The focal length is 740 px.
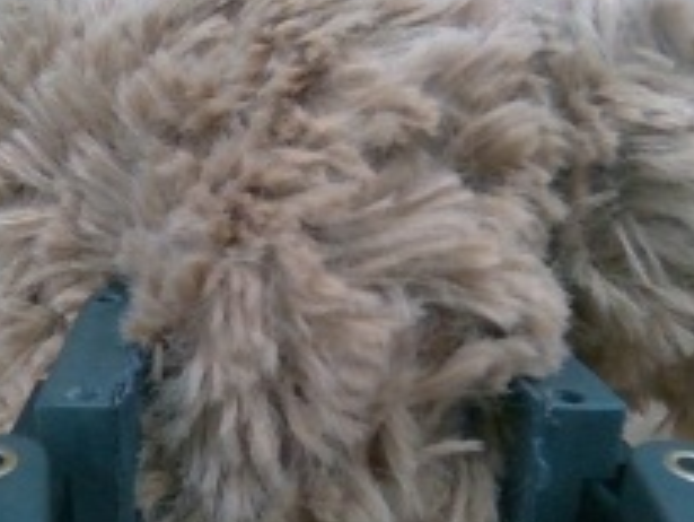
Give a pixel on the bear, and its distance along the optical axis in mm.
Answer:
(279,147), 77 mm

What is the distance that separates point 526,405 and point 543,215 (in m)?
0.02

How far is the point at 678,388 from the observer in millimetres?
97

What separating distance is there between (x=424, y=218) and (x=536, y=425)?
2.2 cm

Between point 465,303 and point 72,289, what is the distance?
44 millimetres

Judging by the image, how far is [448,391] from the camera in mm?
75

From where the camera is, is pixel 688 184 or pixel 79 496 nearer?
pixel 79 496

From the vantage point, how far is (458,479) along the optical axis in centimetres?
7.6

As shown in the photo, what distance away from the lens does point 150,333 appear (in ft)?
0.24

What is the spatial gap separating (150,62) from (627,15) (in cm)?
5.6

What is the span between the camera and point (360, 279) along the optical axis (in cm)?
7.4

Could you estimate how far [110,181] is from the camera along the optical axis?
0.08m

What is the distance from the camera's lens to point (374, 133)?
7.8cm

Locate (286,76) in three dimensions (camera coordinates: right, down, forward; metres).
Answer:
(-0.007, -0.020, 0.079)

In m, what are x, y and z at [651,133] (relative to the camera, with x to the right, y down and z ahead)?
(0.033, -0.014, 0.089)

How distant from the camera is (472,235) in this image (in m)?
0.07
